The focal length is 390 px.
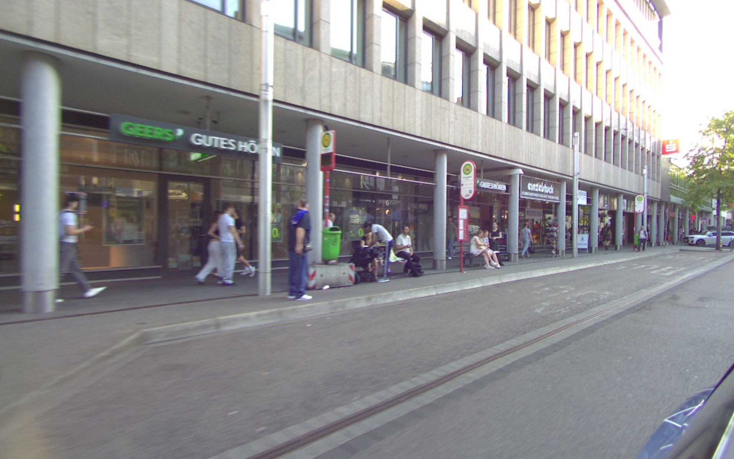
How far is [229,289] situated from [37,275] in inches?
127

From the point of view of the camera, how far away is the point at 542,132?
17.2 metres

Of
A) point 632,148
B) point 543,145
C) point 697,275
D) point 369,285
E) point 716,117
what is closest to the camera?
point 369,285

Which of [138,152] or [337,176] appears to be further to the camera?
[337,176]

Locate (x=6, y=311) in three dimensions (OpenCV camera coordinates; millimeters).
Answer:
(-5413, 1182, 5835)

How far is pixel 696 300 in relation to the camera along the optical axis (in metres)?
8.47

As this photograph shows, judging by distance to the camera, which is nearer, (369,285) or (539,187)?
(369,285)

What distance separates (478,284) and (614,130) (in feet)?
65.6

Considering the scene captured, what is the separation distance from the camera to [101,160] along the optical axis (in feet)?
29.8

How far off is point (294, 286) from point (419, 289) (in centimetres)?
275

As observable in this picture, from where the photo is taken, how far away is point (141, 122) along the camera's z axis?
22.4ft

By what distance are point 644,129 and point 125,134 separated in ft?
109

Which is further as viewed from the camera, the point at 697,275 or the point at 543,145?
the point at 543,145

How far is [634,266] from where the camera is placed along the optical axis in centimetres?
1555

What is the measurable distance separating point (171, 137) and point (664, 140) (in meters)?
39.4

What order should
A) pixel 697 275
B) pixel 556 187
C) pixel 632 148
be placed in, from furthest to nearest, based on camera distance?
pixel 632 148 > pixel 556 187 > pixel 697 275

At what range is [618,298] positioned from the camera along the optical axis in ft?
28.7

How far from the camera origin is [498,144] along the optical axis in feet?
47.8

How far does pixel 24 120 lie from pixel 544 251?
22.7 meters

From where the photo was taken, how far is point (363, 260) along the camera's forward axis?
950 cm

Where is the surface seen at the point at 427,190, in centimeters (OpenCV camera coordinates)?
(303, -189, 1965)

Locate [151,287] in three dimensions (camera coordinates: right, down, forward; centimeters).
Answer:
(-456, 117, 823)

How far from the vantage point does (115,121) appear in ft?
21.5
